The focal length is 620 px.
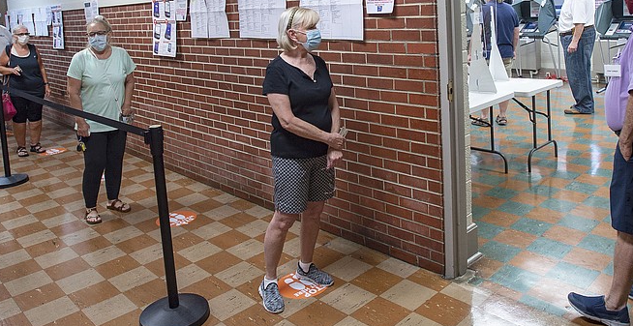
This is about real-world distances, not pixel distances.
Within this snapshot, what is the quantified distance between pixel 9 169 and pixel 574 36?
6.40 m

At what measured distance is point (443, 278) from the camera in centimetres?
353

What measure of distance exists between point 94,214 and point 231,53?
163 centimetres

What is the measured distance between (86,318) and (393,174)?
1875 mm

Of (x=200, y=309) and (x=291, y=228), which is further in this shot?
(x=291, y=228)

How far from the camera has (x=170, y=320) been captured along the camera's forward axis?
10.3ft

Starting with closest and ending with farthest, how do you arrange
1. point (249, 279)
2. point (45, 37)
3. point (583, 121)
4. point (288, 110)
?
point (288, 110) < point (249, 279) < point (583, 121) < point (45, 37)

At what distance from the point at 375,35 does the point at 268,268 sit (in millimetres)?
1452

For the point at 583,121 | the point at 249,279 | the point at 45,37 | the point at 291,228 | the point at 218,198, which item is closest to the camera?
the point at 249,279

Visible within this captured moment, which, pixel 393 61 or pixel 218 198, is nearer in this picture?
pixel 393 61

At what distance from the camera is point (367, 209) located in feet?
12.9

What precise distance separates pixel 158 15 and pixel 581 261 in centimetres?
407

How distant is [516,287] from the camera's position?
3374 millimetres

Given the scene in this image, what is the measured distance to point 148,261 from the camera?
399 cm

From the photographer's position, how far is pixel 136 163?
6.52m

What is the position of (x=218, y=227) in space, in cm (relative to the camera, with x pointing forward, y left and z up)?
(451, 71, -47)

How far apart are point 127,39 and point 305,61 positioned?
3.76 metres

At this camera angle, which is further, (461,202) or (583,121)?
(583,121)

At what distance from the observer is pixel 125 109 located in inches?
181

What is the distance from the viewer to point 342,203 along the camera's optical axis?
4104mm

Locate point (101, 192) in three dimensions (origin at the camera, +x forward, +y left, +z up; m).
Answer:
(5.51, 1.92, -0.27)

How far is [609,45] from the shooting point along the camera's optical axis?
32.6 feet

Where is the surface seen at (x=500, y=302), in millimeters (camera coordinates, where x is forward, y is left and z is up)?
(3230, -939, -710)
